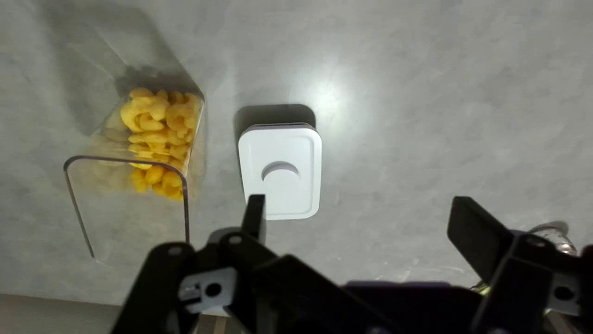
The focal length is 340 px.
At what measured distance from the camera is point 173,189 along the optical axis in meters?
0.446

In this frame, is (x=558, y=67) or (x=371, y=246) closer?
(x=558, y=67)

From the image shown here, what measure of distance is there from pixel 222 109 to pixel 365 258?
0.387 metres

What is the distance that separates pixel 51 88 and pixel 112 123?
0.369ft

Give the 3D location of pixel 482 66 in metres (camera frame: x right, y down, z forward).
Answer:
(0.220, -0.123, 0.406)

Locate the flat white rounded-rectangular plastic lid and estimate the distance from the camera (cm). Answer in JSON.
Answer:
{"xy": [301, 153], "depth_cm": 44.4}

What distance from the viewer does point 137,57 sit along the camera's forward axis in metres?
0.382

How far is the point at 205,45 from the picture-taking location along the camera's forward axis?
37.7 centimetres

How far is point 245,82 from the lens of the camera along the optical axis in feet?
1.332

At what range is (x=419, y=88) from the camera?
421 millimetres

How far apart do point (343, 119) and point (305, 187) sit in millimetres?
111

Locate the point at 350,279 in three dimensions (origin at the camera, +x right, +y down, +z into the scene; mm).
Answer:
(104, 219, 677)

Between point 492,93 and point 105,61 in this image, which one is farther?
point 492,93

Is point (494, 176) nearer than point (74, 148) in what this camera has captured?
No

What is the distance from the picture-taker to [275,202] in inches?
19.80

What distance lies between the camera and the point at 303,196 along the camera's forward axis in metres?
0.494

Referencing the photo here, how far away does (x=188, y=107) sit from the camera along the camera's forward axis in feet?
1.247

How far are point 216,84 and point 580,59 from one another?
436 millimetres

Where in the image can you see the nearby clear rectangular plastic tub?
(125, 160)
